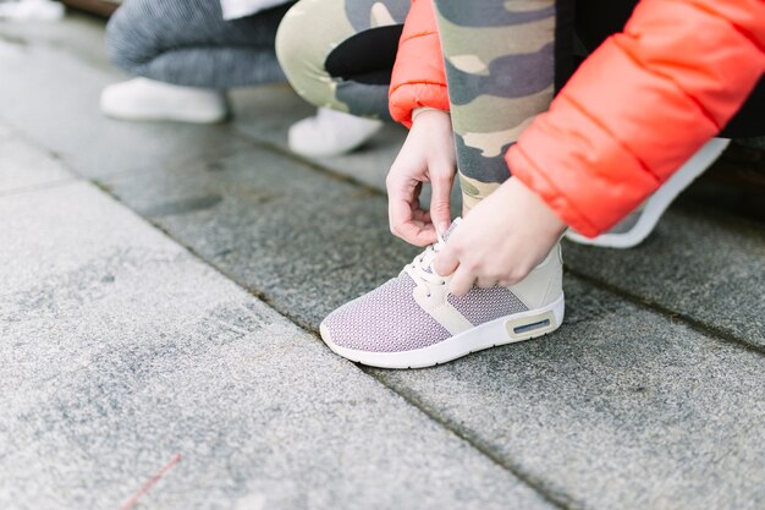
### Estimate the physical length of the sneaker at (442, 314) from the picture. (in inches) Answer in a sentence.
Taking its longest dimension, the sneaker at (442, 314) measures about 9.8 in.

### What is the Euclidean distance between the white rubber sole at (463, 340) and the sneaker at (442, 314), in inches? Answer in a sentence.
The distance separating the white rubber sole at (463, 340) and the sneaker at (442, 314) is roughly 1.4 in.

